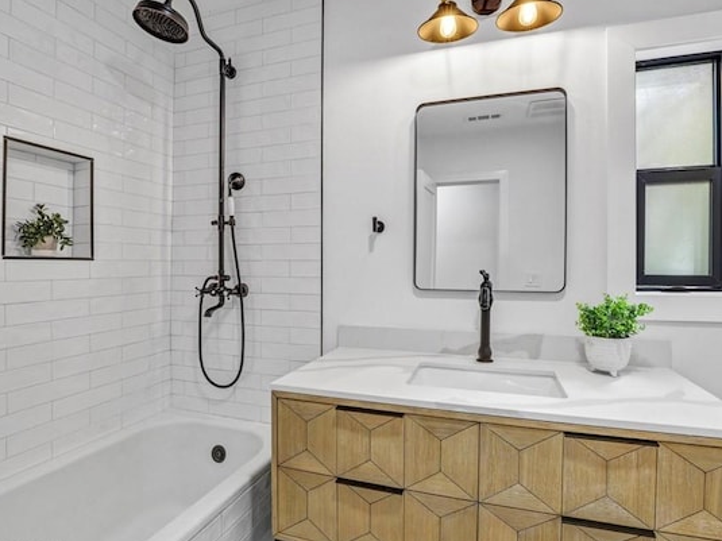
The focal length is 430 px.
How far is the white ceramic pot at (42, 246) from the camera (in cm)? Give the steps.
Endpoints: (30, 250), (58, 250)
Real size: about 11.8 cm
Size in pixels = 58 - 30 = 28 px
Distance = focal length * real size / size in pixels = 430 * 11.8 / 28 = 181.2 cm
